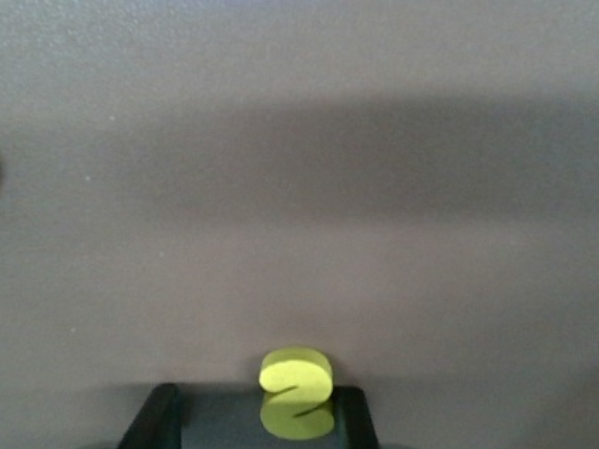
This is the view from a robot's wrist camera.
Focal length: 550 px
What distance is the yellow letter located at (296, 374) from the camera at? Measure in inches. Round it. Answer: Looks like 6 inches.
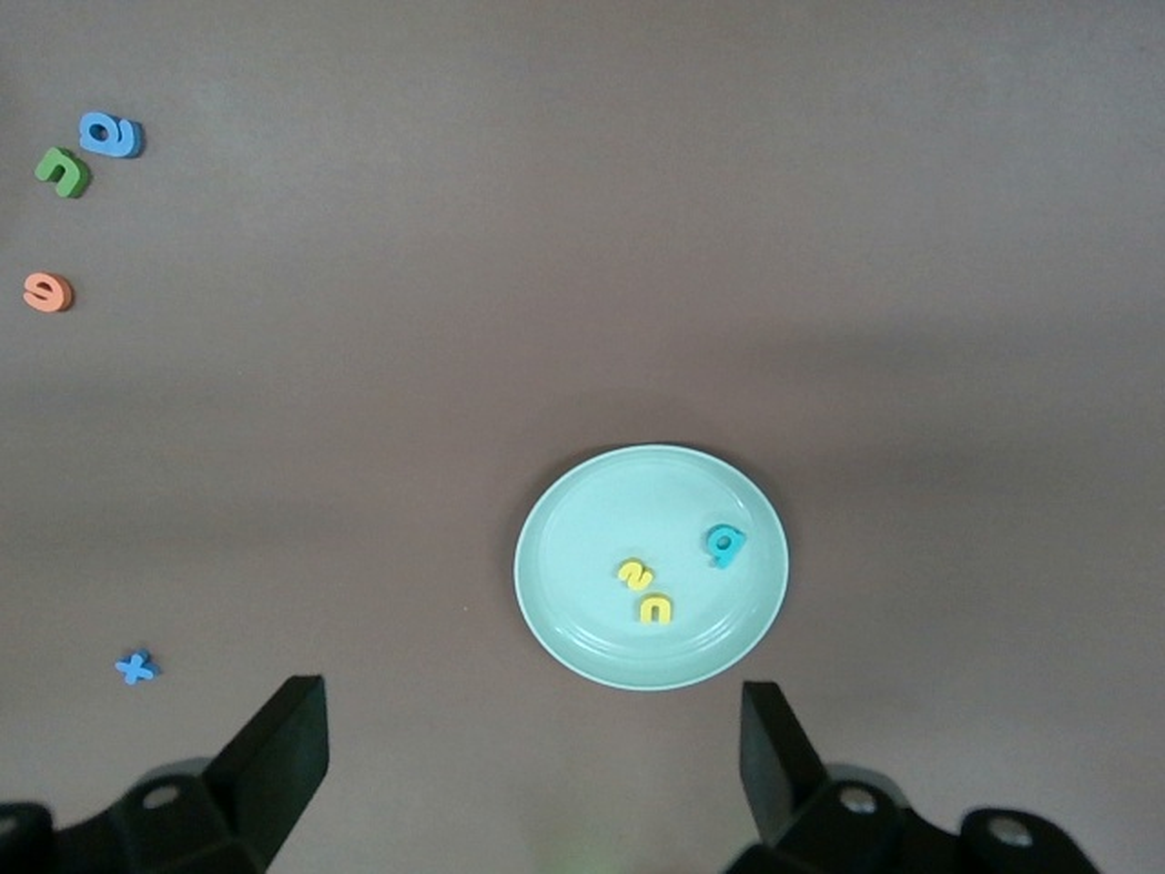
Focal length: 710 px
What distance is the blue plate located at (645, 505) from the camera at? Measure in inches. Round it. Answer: Looks like 20 inches.
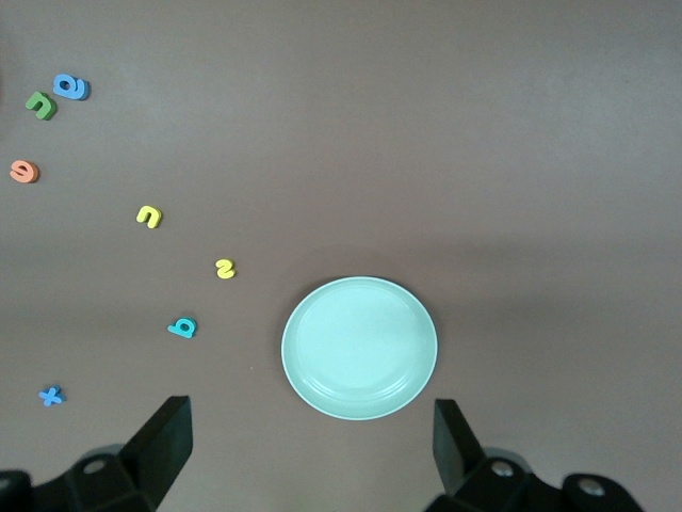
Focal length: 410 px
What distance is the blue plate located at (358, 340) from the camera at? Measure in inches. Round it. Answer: Looks like 21 inches.
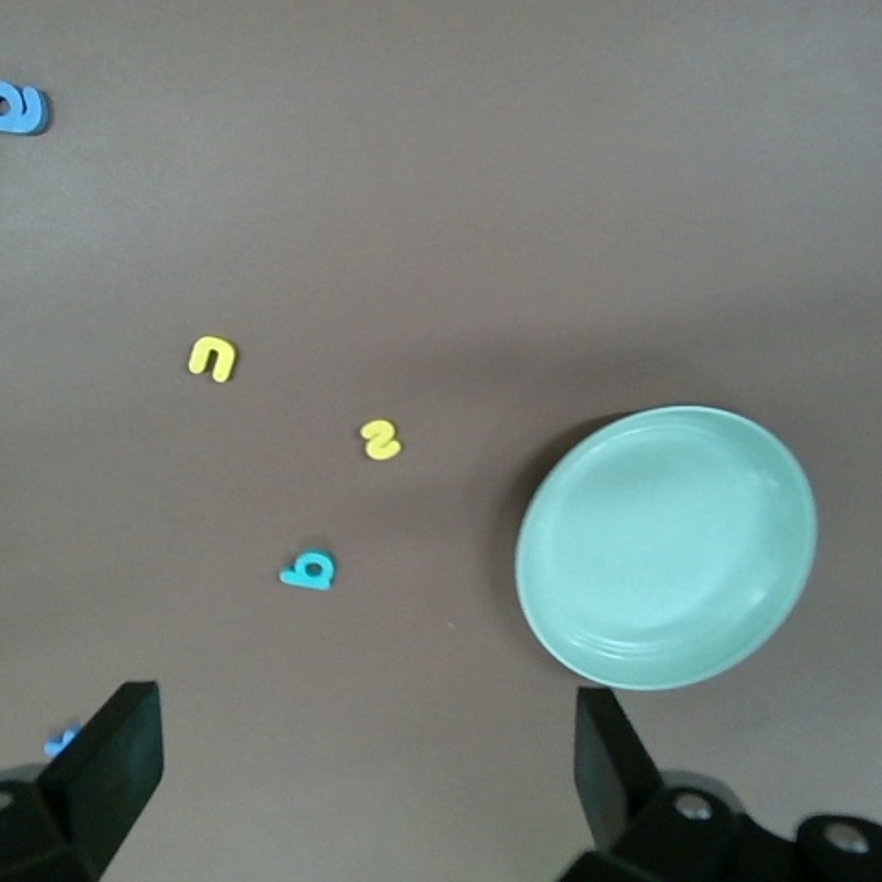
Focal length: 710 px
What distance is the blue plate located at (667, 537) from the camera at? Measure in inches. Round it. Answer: Looks like 19 inches.
